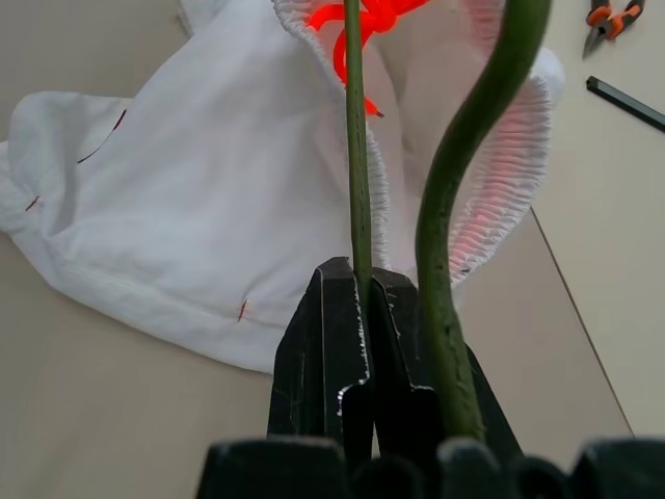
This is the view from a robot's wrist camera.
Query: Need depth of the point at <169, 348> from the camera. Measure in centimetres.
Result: 18.6cm.
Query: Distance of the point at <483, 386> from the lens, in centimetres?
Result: 5.8cm.
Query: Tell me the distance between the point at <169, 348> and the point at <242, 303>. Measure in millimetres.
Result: 39mm.
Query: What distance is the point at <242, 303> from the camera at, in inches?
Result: 8.0in.
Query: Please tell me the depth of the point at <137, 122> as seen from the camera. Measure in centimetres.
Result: 22.2cm.
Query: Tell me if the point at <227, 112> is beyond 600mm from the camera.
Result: No.
